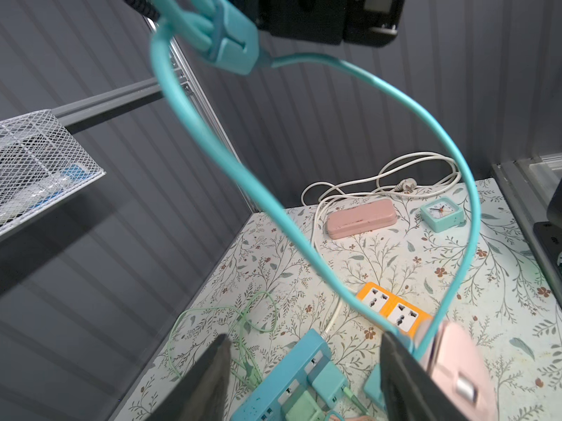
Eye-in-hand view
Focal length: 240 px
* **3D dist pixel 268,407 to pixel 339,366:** 11.6cm
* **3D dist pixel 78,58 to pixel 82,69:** 2.0cm
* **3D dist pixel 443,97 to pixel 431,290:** 39.8cm
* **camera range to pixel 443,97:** 49.4cm
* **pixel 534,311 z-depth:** 29.1cm
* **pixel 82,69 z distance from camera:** 52.4cm
